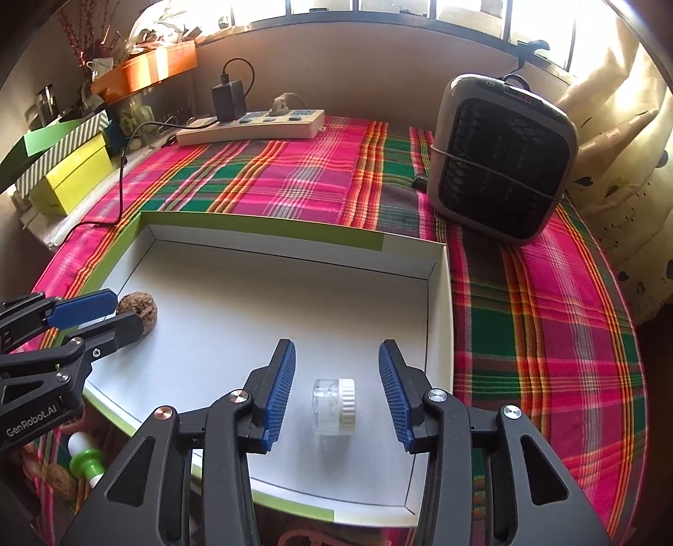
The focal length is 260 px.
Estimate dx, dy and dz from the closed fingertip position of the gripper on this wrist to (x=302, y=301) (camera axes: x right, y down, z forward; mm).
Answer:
(-21, -24, 31)

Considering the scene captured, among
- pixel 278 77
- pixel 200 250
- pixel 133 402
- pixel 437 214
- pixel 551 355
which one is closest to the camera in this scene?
pixel 133 402

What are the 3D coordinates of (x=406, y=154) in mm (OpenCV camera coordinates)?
(93, -165, 298)

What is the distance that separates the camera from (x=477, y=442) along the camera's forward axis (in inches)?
2.44

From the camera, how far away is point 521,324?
0.15 meters

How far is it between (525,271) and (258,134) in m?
0.37

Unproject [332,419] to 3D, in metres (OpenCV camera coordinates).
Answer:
(-0.001, 0.059, 0.100)

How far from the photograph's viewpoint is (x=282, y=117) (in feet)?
1.06

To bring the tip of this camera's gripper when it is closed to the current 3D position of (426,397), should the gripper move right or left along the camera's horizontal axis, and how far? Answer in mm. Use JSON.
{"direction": "right", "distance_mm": 29}

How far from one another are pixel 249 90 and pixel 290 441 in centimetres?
58.2

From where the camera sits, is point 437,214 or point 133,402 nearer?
point 133,402

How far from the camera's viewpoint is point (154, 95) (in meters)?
0.34

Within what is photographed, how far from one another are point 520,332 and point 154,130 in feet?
2.26

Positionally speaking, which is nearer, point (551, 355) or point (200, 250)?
point (551, 355)

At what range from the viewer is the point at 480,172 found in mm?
161

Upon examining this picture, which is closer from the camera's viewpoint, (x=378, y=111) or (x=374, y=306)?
(x=374, y=306)

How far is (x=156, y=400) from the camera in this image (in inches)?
4.59

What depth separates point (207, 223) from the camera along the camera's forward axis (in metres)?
0.17

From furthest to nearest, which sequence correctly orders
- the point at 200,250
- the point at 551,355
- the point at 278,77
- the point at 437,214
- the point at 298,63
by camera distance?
1. the point at 278,77
2. the point at 298,63
3. the point at 437,214
4. the point at 200,250
5. the point at 551,355

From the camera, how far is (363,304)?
0.16 meters

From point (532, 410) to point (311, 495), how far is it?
139 mm

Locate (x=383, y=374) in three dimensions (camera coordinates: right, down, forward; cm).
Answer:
(2.2, 4.1, 10.9)

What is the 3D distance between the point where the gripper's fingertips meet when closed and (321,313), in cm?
3.2

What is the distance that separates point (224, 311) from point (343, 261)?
0.279ft

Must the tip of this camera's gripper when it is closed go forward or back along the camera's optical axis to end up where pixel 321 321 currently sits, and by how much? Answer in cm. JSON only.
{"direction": "forward", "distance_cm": 2.3}

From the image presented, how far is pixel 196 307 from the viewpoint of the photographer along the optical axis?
0.514 feet
